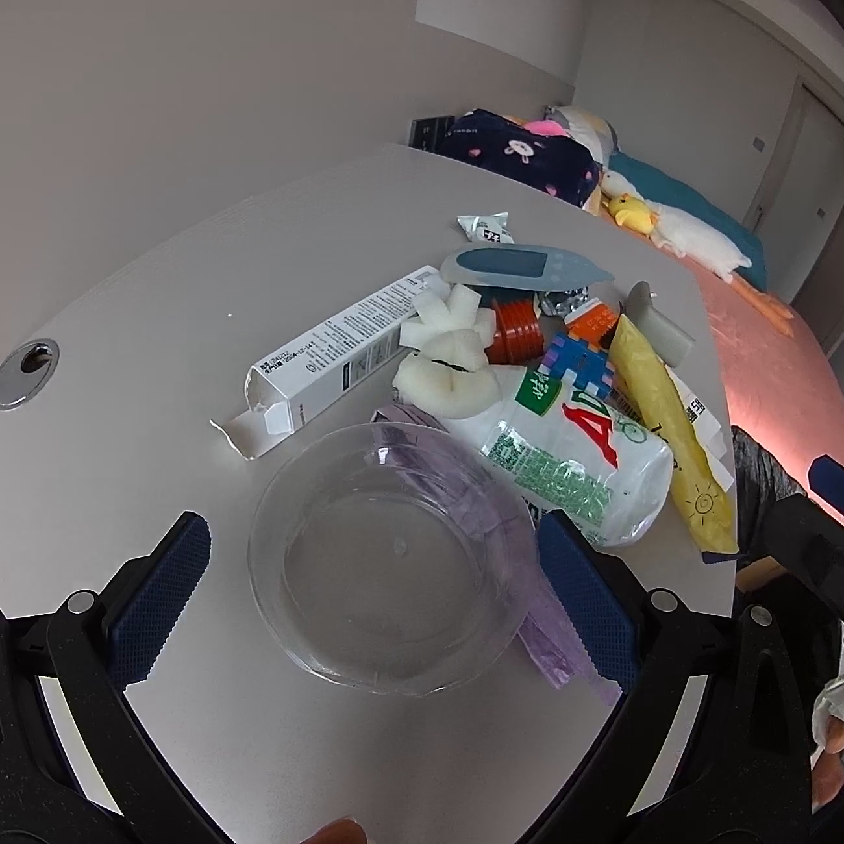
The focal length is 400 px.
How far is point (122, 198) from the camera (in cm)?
23.1
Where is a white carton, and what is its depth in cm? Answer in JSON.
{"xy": [296, 382], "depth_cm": 17.6}
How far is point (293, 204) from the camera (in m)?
0.346
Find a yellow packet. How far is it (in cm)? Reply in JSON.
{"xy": [696, 493], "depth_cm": 14.3}
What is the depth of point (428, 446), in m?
0.177
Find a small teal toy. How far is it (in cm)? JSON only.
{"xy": [577, 361], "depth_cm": 18.9}
